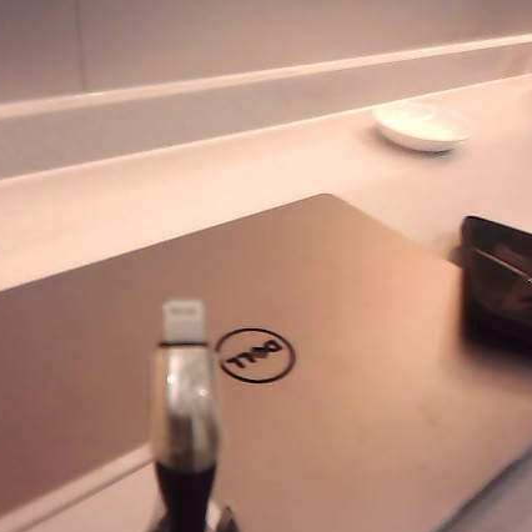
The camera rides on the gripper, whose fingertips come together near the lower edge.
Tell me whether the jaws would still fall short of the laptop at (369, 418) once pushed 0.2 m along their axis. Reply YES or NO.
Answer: NO
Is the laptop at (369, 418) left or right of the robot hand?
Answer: right
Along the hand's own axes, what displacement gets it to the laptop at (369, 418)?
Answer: 0.060 m to the right; 0.091 m down; 0.134 m forward
